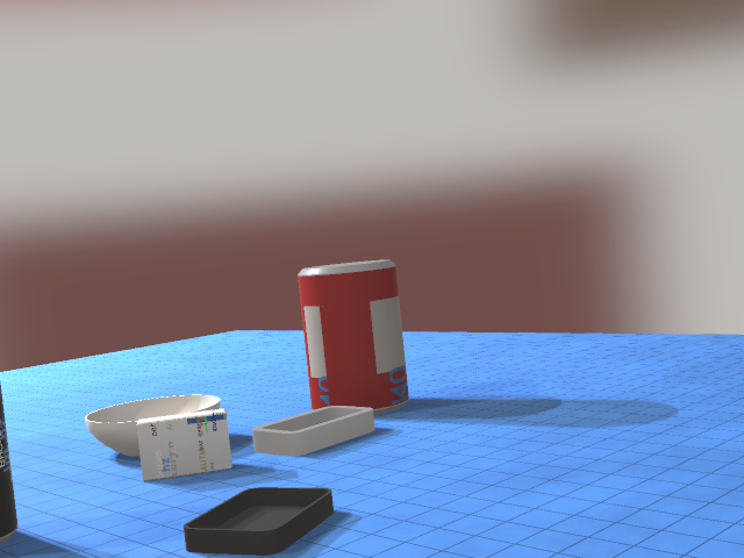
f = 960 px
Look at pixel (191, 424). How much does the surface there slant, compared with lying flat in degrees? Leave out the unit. 89
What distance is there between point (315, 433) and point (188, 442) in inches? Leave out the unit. 3.1
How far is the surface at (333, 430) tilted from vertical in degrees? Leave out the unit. 0
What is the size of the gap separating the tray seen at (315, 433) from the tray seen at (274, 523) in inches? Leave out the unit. 4.3
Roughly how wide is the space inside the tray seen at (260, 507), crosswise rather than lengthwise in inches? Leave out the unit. 1.8
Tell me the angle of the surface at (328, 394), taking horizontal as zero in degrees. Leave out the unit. 90
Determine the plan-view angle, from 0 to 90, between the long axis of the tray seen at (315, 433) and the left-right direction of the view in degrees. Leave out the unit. 48
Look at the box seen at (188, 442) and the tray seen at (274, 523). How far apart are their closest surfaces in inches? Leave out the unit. 3.7
